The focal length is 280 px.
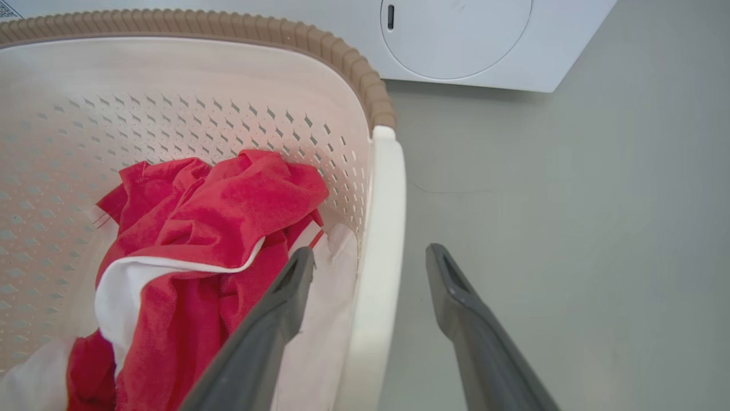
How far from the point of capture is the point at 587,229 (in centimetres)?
24.6

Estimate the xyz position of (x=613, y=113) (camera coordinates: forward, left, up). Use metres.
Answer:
(0.288, -0.262, 0.119)

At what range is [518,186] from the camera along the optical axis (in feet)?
0.875

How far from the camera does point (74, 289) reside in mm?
217

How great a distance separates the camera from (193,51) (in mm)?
148

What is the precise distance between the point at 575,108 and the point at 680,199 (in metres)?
0.131

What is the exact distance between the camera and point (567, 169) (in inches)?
10.58

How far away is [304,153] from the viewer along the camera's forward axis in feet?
0.593

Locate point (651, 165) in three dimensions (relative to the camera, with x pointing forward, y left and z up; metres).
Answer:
(0.264, -0.279, 0.060)

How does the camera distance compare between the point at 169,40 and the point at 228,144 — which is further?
the point at 228,144

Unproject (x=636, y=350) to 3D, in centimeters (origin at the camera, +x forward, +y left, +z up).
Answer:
(20.9, -21.0, -9.6)

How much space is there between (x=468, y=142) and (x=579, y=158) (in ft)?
0.354

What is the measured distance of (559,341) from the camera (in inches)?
8.49

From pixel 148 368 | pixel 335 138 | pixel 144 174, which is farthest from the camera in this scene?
pixel 144 174

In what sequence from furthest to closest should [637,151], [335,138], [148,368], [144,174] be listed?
[637,151] → [144,174] → [335,138] → [148,368]

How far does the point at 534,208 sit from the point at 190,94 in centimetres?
28.4

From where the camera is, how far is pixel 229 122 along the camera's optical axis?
0.596ft

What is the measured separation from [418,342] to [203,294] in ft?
0.520

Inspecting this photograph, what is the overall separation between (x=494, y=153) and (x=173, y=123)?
0.906 feet

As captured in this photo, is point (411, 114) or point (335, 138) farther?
point (411, 114)

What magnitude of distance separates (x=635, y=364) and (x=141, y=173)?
40.5cm

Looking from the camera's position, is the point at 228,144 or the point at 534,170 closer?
the point at 228,144

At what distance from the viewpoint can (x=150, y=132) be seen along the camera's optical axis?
0.649ft
